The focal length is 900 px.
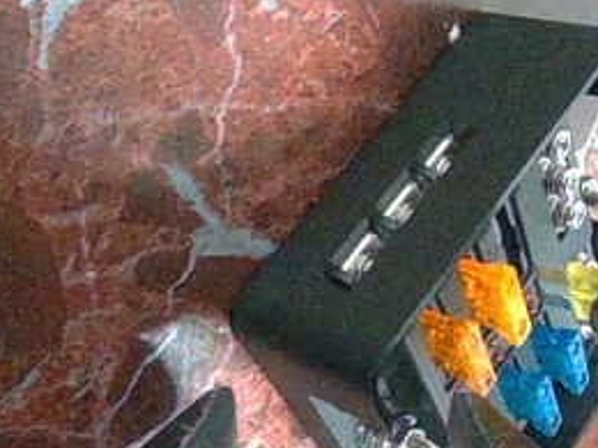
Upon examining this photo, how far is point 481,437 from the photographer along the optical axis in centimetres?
11.8

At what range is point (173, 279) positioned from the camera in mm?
144

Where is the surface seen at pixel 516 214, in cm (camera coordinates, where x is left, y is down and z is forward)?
(-4.1, -0.2, 16.7)

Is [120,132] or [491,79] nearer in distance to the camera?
[120,132]

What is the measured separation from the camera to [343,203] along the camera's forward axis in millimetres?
159

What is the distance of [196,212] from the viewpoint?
144mm

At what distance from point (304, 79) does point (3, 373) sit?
0.067 m

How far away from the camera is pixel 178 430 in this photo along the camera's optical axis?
0.373ft

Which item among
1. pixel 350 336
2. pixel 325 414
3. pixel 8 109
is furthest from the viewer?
pixel 325 414

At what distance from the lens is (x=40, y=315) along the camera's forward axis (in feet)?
0.418

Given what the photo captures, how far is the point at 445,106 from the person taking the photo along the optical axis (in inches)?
6.55

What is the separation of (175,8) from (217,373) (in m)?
0.062

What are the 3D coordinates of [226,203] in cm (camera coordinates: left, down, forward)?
(1.2, -0.3, 14.8)

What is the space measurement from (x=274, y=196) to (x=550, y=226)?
59 millimetres

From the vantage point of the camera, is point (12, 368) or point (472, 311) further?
point (472, 311)

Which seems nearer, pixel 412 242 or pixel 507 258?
pixel 412 242

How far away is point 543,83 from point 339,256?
4.9 cm

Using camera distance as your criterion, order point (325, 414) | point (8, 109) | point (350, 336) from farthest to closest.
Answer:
point (325, 414) → point (350, 336) → point (8, 109)

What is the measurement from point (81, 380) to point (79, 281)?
0.053 feet

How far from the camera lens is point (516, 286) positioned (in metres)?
0.158

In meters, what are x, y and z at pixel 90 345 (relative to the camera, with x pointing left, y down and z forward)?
(0.031, 0.018, 0.135)

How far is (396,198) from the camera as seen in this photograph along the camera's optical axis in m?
0.156

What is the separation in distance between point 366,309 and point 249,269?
0.025m
